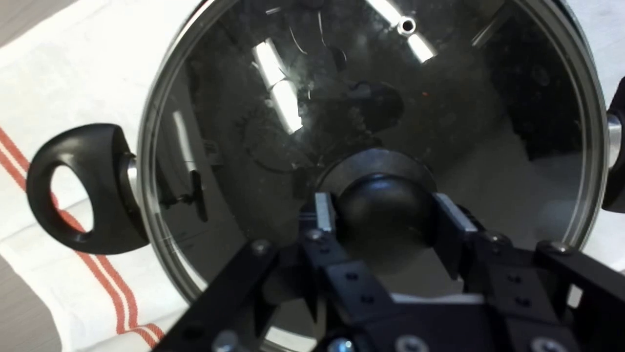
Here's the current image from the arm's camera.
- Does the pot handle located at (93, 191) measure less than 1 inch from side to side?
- no
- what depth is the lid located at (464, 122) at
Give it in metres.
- 0.192 metres
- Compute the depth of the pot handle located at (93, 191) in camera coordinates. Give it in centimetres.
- 21.2 centimetres
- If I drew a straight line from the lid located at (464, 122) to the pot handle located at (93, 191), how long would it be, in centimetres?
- 21.6 centimetres
